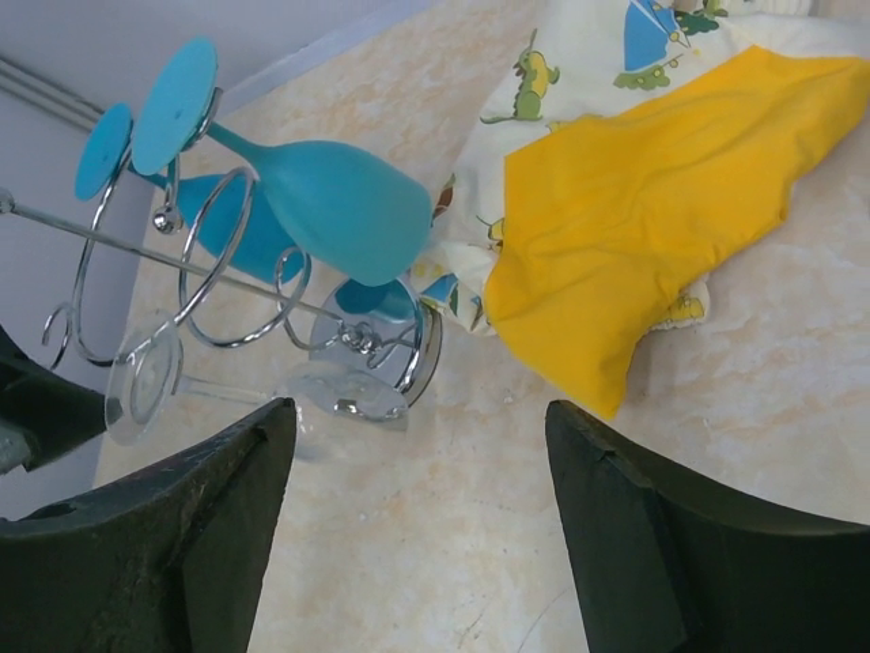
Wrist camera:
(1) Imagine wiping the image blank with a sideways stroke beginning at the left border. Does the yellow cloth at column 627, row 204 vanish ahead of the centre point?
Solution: no
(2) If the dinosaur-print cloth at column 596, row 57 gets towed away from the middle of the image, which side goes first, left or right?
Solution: right
